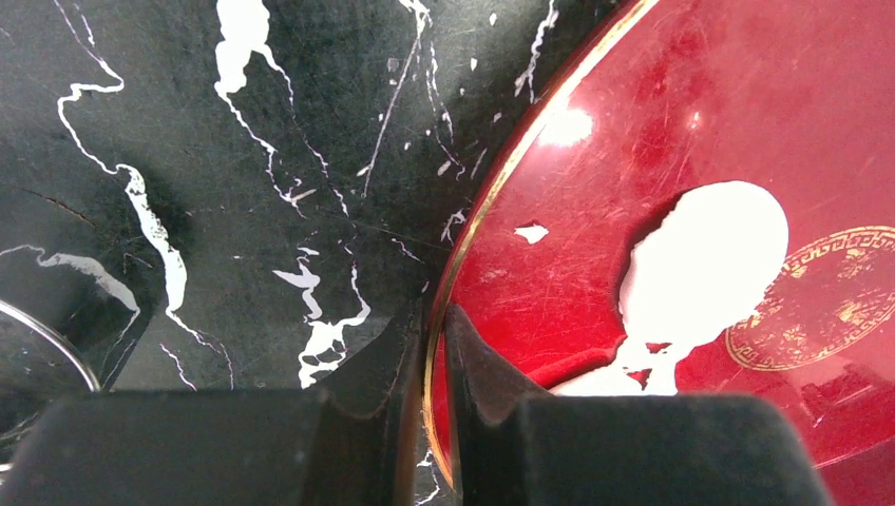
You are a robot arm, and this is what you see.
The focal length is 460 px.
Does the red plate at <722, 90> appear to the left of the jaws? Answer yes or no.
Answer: No
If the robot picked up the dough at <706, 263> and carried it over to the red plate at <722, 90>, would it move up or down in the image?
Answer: Up
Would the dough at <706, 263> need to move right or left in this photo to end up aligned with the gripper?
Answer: Left
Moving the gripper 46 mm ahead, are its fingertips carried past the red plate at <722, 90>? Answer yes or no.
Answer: Yes
